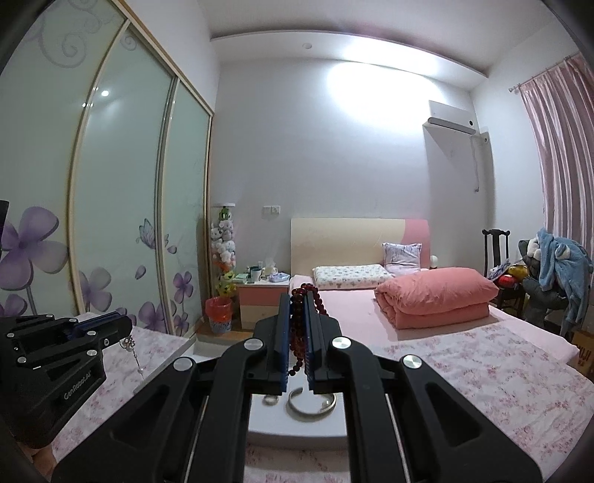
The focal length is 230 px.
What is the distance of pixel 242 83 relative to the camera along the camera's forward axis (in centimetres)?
221.7

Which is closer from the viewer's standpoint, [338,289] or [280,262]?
[338,289]

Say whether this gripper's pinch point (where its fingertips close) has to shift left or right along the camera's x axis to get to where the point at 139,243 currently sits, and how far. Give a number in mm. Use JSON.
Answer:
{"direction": "left", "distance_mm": 1020}

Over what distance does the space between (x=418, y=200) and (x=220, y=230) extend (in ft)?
6.932

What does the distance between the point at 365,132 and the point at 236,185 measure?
1.515 m

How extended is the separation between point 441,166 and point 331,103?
1.483m

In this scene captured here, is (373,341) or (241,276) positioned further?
(241,276)

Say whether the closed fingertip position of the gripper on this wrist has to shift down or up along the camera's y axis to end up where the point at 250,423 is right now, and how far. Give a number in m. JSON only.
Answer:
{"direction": "down", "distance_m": 0.198}

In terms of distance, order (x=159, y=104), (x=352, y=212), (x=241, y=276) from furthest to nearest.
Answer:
(x=352, y=212)
(x=241, y=276)
(x=159, y=104)

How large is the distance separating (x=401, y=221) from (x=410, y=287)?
126.0cm

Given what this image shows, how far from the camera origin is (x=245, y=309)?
6.568ft

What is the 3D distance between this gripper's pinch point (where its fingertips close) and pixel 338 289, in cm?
174.2

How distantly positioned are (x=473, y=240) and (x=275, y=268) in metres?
2.448

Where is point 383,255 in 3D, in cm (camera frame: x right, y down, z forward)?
(87.8, 13.8, 220.6)

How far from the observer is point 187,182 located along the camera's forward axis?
1.853 m

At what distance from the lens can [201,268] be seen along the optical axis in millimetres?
2166

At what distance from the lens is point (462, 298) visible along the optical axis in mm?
988

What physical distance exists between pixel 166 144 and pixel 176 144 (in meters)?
0.199

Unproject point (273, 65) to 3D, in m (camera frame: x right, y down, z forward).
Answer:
(-0.292, -2.151, 2.194)

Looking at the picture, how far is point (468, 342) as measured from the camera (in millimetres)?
364

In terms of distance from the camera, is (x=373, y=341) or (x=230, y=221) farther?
(x=230, y=221)

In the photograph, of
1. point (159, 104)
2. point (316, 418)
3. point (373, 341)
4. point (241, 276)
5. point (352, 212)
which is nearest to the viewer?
point (316, 418)

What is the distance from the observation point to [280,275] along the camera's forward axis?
7.005 feet

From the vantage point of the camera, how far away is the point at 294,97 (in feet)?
7.287

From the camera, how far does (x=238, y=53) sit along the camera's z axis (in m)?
2.032

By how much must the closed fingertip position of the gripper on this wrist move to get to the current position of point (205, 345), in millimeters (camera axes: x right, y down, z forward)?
(-182, 168, 264)

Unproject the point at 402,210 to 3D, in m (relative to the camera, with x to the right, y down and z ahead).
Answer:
(1.140, -0.336, 2.267)
